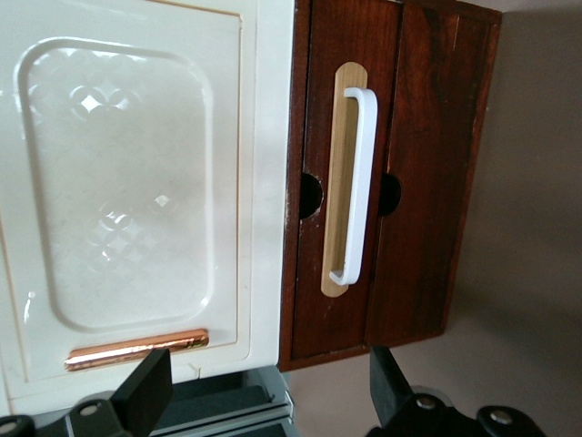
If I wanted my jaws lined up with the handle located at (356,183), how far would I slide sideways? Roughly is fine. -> Right 6 centimeters
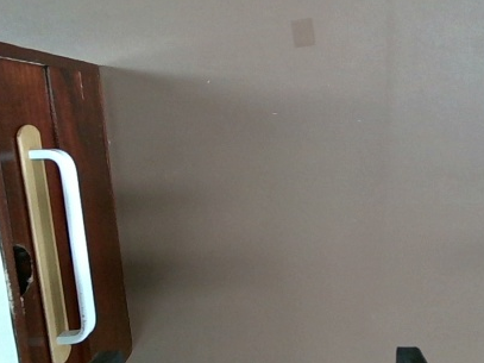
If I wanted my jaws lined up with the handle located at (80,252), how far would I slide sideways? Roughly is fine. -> Left 17 centimeters
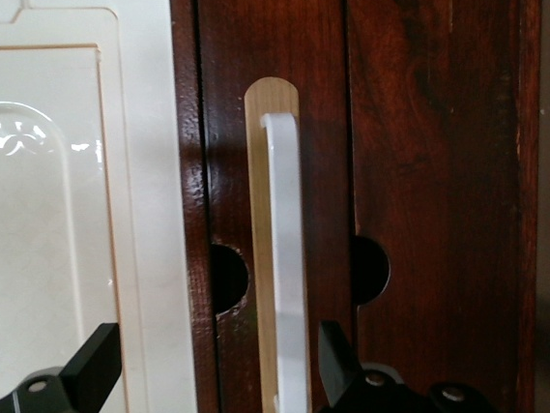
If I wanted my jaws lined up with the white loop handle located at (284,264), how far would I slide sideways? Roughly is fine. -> Right 3 centimeters
